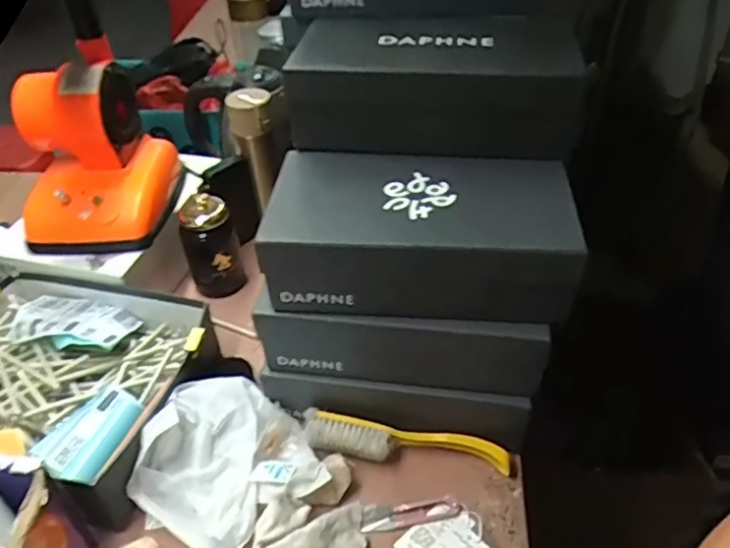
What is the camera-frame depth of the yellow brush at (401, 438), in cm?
67.4
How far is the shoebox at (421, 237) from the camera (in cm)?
61.5
